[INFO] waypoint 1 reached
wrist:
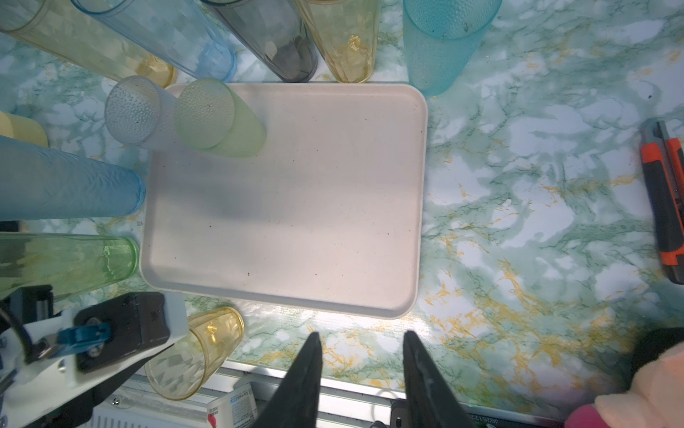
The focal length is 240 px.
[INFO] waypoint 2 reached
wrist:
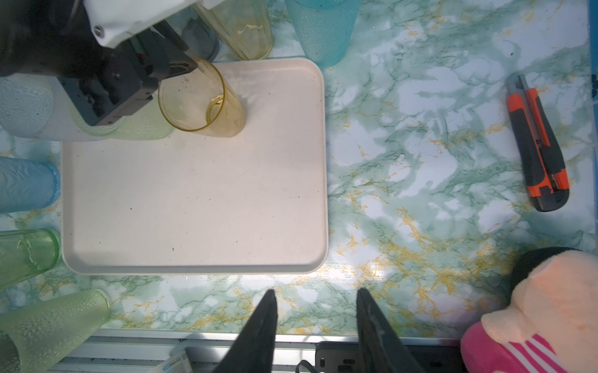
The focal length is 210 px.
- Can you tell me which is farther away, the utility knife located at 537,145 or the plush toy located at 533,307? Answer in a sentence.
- The utility knife lies farther out.
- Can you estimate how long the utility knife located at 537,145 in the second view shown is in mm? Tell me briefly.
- 166 millimeters end to end.
